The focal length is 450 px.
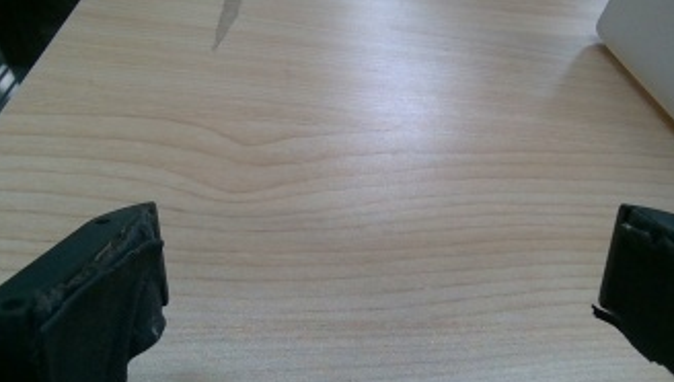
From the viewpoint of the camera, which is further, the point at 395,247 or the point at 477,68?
the point at 477,68

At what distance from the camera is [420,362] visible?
0.394ft

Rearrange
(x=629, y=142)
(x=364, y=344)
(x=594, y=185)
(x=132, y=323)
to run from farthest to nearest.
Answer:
(x=629, y=142), (x=594, y=185), (x=364, y=344), (x=132, y=323)

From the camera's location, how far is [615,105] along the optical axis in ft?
0.76

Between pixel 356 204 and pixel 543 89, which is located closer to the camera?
pixel 356 204

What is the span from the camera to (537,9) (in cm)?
30.7

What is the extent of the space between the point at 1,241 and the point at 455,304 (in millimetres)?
136

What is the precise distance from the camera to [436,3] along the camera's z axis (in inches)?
11.42

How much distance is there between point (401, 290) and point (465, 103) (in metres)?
0.11

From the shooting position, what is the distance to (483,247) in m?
0.15

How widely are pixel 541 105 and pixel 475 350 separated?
0.14 meters

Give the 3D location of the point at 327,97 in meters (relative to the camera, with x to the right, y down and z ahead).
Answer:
(-0.004, -0.041, 0.201)

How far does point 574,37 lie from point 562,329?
0.721 feet

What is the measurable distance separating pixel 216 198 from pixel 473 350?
0.309ft

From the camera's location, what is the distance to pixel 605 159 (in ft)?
0.65

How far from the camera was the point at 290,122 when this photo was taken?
0.18m

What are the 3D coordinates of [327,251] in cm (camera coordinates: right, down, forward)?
(-0.3, 1.9, 14.2)

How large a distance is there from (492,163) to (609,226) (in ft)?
0.16

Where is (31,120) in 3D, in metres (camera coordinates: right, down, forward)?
(-0.113, -0.026, 0.166)

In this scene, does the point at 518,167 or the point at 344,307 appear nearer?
the point at 344,307

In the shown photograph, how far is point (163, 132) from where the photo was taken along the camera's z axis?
171mm

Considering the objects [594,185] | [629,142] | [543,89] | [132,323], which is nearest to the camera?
[132,323]

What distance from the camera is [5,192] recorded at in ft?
0.46
